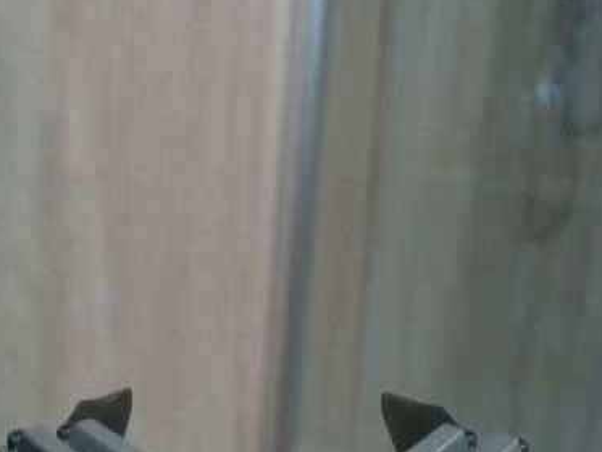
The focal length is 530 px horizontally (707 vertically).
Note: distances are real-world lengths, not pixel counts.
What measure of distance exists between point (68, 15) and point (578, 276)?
0.562 metres

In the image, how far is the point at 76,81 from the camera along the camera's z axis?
0.316 meters

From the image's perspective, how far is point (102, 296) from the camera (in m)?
0.361

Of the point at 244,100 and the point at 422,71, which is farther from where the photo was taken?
the point at 422,71

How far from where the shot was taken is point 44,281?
30.7cm

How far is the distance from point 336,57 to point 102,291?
409mm

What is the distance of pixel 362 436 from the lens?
694 mm

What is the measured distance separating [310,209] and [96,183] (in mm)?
370

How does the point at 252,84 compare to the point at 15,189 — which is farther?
the point at 252,84

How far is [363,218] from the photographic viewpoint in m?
0.679

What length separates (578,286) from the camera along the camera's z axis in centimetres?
62.3

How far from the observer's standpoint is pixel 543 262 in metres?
0.631

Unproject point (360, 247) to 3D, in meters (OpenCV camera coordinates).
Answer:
(0.073, 0.020, 0.683)

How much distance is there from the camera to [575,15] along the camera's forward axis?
60.4 centimetres

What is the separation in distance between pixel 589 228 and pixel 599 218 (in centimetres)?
1.2

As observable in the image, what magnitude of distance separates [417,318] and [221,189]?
289 millimetres

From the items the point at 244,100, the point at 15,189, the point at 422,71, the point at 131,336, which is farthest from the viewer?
the point at 422,71

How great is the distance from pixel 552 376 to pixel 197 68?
1.560ft

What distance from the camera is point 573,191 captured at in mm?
617

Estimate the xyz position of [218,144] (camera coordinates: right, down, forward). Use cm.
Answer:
(-8.0, -5.9, 50.2)

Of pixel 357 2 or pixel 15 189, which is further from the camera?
pixel 357 2

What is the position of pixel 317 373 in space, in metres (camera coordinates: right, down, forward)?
(0.019, 0.146, 0.708)

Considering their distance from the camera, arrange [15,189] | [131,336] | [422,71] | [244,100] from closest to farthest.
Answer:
[15,189]
[131,336]
[244,100]
[422,71]
